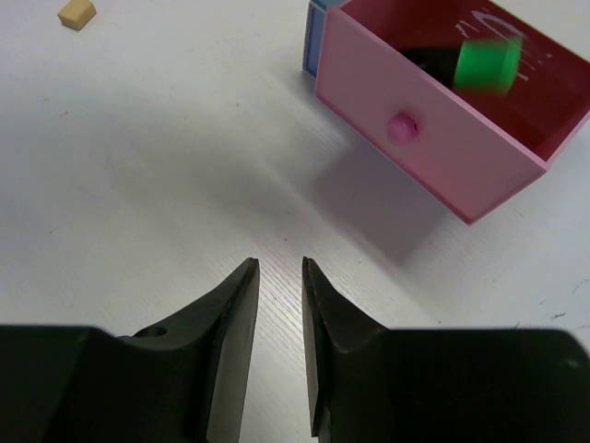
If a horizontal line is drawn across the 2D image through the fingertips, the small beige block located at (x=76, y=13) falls above it.
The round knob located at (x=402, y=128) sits 12.6 cm from the gripper's fingertips.
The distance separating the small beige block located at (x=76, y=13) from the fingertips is 40.9 cm.
